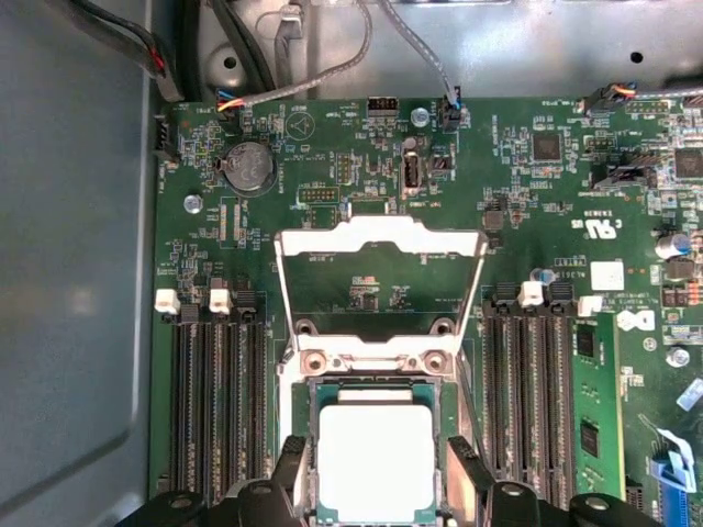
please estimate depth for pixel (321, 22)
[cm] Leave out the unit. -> 20.1
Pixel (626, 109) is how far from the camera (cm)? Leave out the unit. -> 17.9
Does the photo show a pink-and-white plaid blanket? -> no
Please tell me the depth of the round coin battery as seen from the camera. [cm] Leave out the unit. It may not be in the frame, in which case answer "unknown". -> 17.5
